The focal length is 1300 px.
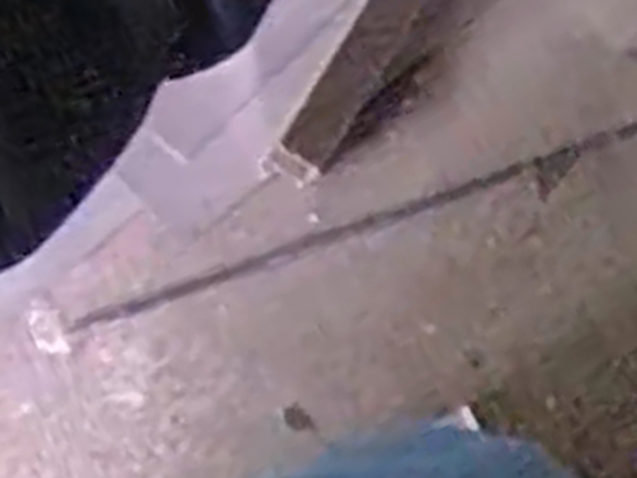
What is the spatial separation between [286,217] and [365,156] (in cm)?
7.6

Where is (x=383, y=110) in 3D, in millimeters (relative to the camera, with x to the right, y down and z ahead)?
(50, -98, 996)

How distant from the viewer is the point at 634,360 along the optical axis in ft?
3.014

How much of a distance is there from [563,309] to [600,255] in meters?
0.050

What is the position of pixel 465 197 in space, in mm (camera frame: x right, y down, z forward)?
(110, -31, 974)

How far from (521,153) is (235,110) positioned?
0.223 m

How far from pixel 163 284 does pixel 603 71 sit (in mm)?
374

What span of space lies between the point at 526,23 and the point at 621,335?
26.4 cm

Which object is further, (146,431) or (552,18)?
(552,18)

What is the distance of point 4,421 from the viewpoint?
0.928 metres

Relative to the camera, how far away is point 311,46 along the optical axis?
1.022 meters

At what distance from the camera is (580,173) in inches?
38.23

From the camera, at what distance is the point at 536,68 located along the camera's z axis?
1004 mm

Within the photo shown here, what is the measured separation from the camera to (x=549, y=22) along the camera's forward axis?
3.342 ft

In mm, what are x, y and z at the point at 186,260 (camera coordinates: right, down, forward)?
(-96, 15, 966)

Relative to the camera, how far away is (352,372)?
3.052 feet

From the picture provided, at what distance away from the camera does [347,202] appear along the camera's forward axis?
3.195ft

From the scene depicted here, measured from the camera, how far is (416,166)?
98.2 centimetres

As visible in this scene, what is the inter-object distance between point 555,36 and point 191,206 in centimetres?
31.4
